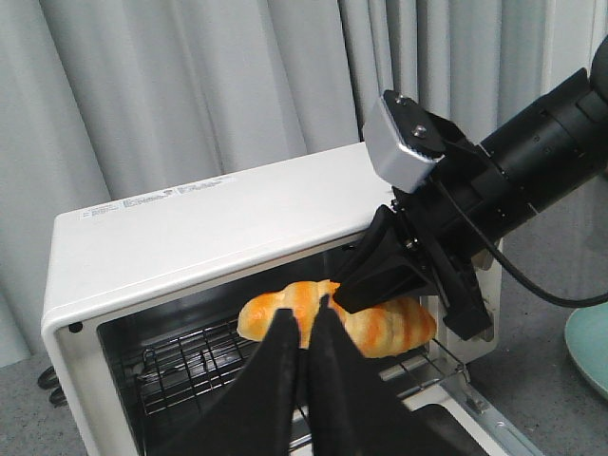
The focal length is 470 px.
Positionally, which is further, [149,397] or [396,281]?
[149,397]

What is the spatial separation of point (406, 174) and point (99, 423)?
9.86 inches

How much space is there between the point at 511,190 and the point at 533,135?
3.1 centimetres

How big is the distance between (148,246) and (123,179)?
287 millimetres

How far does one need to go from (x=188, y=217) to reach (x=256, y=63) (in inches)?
11.22

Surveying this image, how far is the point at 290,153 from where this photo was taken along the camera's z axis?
0.654m

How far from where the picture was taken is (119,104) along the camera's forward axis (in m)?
0.564

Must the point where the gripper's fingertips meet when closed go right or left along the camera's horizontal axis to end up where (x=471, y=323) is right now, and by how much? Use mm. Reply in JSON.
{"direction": "right", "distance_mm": 87}

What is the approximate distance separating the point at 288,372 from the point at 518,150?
0.221 meters

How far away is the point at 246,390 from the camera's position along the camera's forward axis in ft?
0.246

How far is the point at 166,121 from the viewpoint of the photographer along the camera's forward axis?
1.907ft

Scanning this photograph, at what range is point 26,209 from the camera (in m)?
0.546

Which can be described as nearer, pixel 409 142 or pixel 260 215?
pixel 409 142

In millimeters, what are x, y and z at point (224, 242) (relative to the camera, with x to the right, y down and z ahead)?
(-58, 24, 338)

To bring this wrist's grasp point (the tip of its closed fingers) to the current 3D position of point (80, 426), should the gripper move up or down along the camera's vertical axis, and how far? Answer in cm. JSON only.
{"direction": "down", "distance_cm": 10.3}

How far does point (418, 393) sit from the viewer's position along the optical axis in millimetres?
403

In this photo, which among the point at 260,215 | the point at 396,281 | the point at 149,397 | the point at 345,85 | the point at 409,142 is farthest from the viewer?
the point at 345,85

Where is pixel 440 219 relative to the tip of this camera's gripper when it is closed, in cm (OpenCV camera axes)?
(7.8, -2.7, 15.3)

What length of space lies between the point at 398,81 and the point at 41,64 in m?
0.508

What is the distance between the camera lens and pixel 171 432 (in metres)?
0.409

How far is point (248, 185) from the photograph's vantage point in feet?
1.465

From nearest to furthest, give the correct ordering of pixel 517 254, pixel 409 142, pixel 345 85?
1. pixel 409 142
2. pixel 517 254
3. pixel 345 85

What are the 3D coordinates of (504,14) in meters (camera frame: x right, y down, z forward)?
(0.346, -0.336, 0.818)

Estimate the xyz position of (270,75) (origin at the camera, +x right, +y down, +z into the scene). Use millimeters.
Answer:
(-44, -173, 608)

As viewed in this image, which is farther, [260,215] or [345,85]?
[345,85]

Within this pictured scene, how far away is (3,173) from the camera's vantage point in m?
0.527

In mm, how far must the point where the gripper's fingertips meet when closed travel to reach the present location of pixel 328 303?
201
